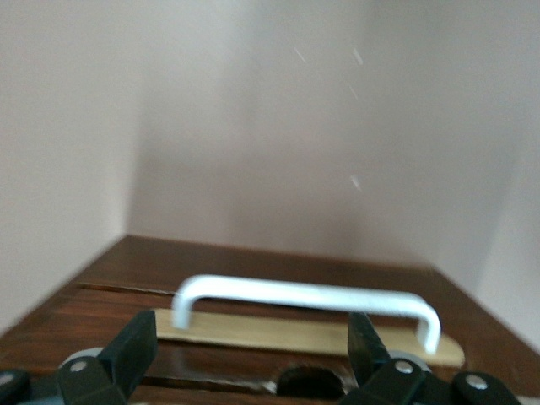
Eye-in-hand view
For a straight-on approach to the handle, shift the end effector 30 mm left and 11 mm up.
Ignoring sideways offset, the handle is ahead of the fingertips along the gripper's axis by 33 mm.
